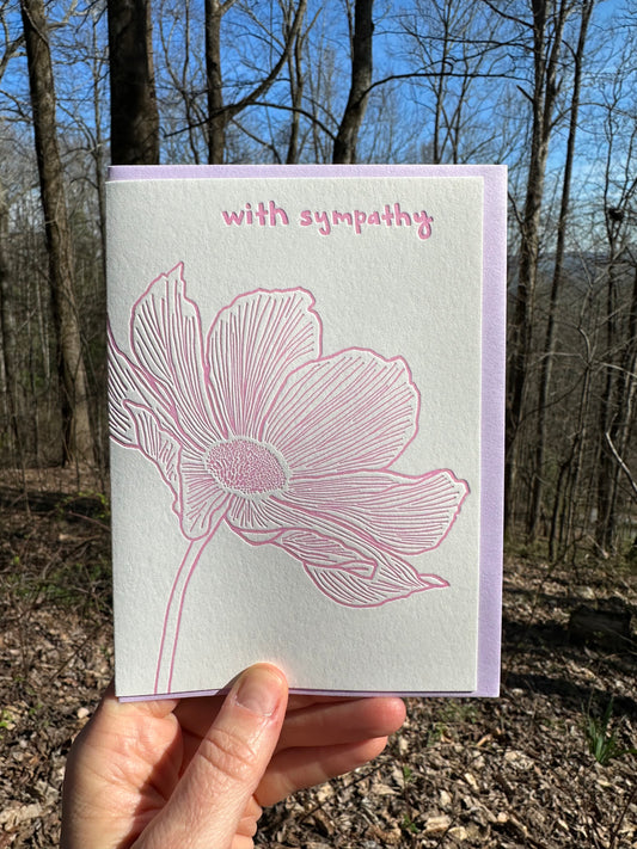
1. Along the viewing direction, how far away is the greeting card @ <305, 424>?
203 mm
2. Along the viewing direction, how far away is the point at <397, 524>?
204 mm
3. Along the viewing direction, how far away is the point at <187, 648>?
202 mm
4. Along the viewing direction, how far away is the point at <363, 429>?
203 mm
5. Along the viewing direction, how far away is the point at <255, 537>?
204 mm
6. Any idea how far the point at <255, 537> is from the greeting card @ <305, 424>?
34 mm
